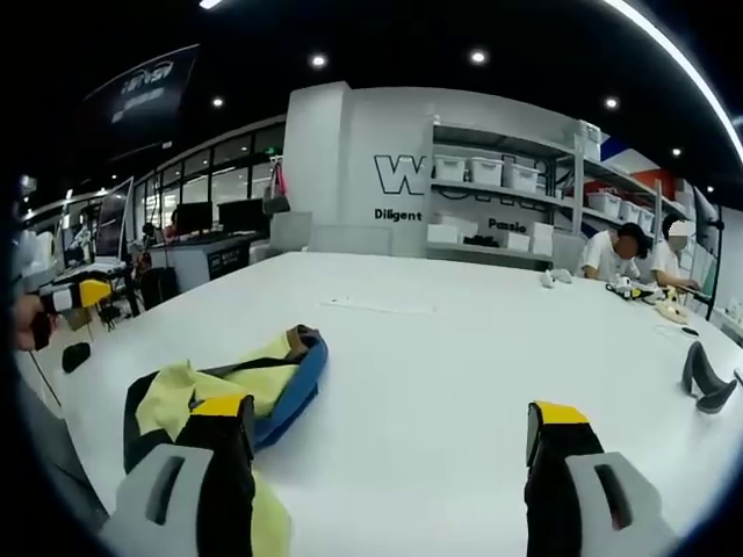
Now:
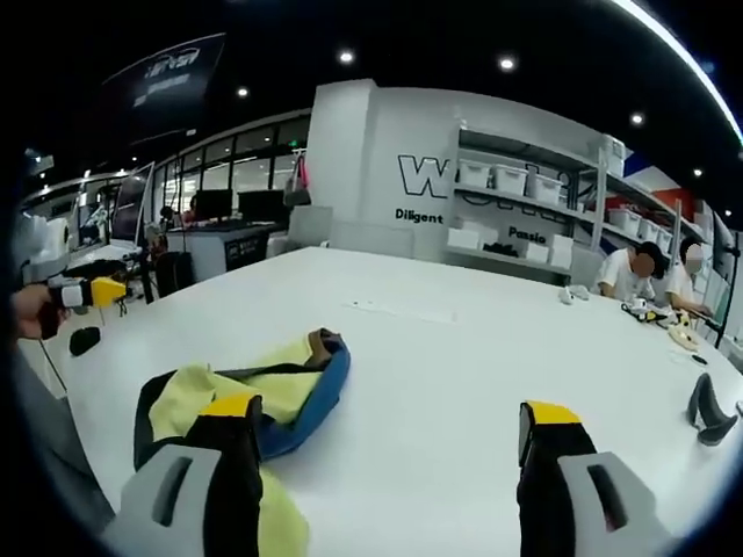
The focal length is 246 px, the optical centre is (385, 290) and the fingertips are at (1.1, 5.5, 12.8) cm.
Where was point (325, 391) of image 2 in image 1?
[301, 383]
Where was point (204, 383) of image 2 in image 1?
[185, 380]
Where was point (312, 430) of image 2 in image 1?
[289, 422]
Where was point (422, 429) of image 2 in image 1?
[401, 419]
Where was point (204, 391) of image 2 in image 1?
[185, 387]
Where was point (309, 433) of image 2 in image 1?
[286, 425]
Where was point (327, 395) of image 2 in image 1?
[304, 387]
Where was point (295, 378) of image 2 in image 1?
[271, 372]
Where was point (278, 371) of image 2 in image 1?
[255, 366]
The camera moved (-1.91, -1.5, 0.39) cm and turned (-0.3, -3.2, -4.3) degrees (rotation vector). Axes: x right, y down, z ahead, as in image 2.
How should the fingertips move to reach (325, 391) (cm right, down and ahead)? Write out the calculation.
Match in image 1: (301, 383)
Lens distortion: small
Corrected for the turn = (301, 383) rotated by (0.3, 3.2, 4.3) degrees = (310, 374)
Parallax in y = 374 - 391 = -17 px
Pixels from centre = 374 - 290 = 84 px
Depth = (focal length * move down - pixels from centre * move ahead) / parallax = (246 * (-1.5) - 84 * 0.39) / (-17) = (-369 - 32.76) / (-17) = -401.76 / (-17) = 23.6 cm
Right of the camera ~ -6.3 cm
Down from the camera ~ 10.6 cm
Offset = (right, down, depth) - fingertips = (-6.3, 10.6, 23.6) - (1.1, 5.5, 12.8) = (-7.4, 5.1, 10.8) cm
If I closed now, would that point be between the fingertips? no
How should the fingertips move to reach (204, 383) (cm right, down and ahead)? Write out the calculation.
Match in image 1: (185, 380)
Lens distortion: too large to triangulate
Depth ~ 17.1 cm
Right of the camera ~ -16.9 cm
Down from the camera ~ 8.7 cm
Offset = (right, down, depth) - fingertips = (-16.9, 8.7, 17.1) - (1.1, 5.5, 12.8) = (-18.0, 3.2, 4.3) cm
If I closed now, would that point be between the fingertips? no
